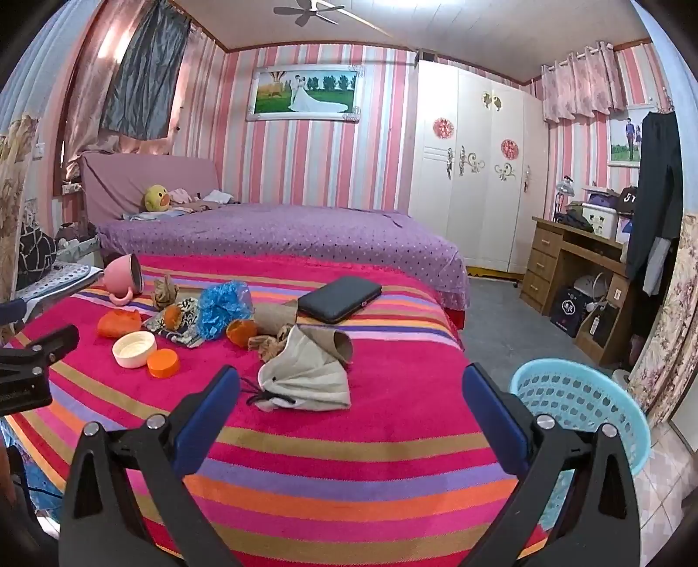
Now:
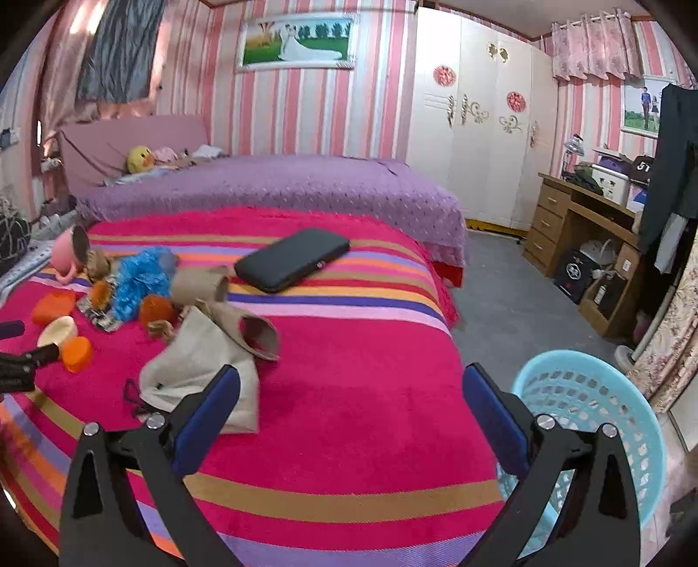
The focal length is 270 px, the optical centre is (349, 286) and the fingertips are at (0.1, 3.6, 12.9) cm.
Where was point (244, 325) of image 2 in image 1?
[335, 337]
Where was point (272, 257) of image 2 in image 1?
[326, 297]
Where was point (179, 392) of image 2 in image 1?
[294, 382]
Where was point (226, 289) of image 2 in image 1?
[295, 319]
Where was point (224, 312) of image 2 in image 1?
[315, 329]
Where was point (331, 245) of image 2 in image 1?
[370, 289]
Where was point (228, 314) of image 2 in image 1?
[319, 330]
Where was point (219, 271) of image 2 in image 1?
[291, 305]
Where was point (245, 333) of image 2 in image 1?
[335, 343]
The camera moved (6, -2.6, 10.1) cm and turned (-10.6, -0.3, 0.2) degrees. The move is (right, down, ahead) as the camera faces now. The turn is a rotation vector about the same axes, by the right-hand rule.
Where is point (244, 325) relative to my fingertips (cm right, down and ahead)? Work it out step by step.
Same point in image 1: (335, 337)
Lens distortion: small
With the camera's turn undone = (335, 337) rotated by (10.6, 0.3, -0.2) degrees = (337, 286)
Shift in x = 337 - 244 = 93 px
Pixels from centre = 337 - 349 = -12 px
Depth = (focal length × move right - pixels from centre × move ahead) / shift = (270 × 6 - (-12) × 10.1) / 93 = (1620 - (-121.2)) / 93 = 1741.2 / 93 = 18.7 cm
Right of the camera ≈ -7.8 cm
Down from the camera ≈ 2.9 cm
Offset = (right, down, depth) - fingertips = (-7.8, 2.9, 18.7) - (0.1, 3.6, 12.9) = (-7.9, -0.7, 5.8) cm
Between the fingers? no
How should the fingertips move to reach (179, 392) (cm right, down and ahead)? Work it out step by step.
Same point in image 1: (294, 382)
Lens distortion: too large to triangulate
Depth ≈ 13.6 cm
Right of the camera ≈ -10.8 cm
Down from the camera ≈ 6.7 cm
Offset = (right, down, depth) - fingertips = (-10.8, 6.7, 13.6) - (0.1, 3.6, 12.9) = (-10.9, 3.1, 0.7) cm
Between the fingers? no
